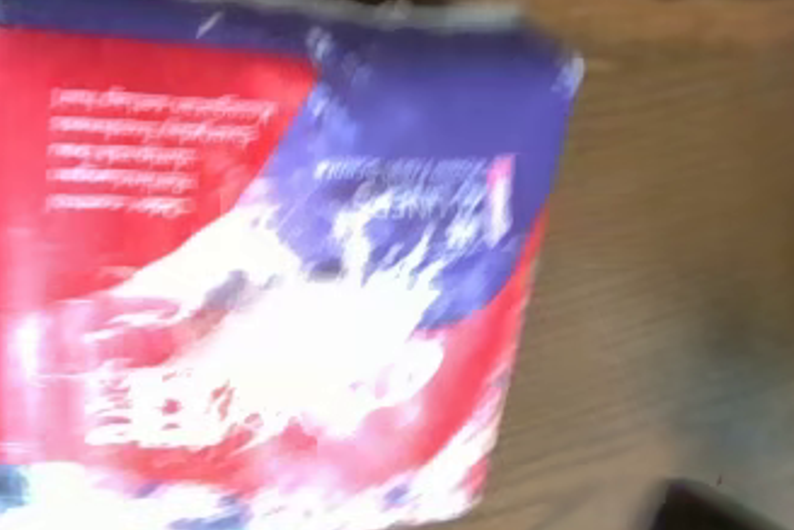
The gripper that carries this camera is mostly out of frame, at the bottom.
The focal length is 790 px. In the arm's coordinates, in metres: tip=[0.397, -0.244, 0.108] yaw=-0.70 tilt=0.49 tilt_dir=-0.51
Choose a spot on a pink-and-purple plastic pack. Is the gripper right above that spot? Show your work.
Pink-and-purple plastic pack: at (243, 165)
Spot straight below the gripper: (135, 330)
Error right in the picture ≈ 0.020 m
Error up in the picture ≈ 0.029 m
Picture right, in the arm's axes = (cos(yaw), sin(yaw)) = (cos(-0.70), sin(-0.70)) = (0.765, -0.644)
Picture up, in the arm's axes = (-sin(yaw), cos(yaw)) = (0.644, 0.765)
Move = error right × picture right + error up × picture up = 0.020 × (0.765, -0.644) + 0.029 × (0.644, 0.765) = (0.034, 0.009) m
New position = tip + move = (0.397, -0.244) + (0.034, 0.009) = (0.431, -0.235) m
Length of the move = √(0.034² + 0.009²) = 0.035 m
Lined up (within 0.02 m)? 0.035 ≥ 0.02, so no
